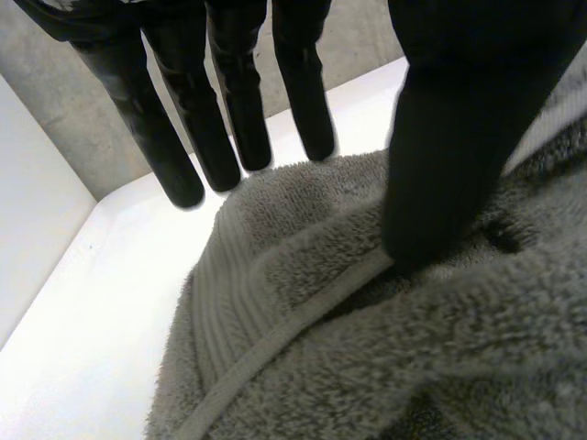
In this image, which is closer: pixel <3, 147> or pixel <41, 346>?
pixel <41, 346>
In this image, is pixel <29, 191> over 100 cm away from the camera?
no
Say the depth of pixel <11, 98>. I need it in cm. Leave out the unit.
51.2
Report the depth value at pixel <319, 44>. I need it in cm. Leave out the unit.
60.4
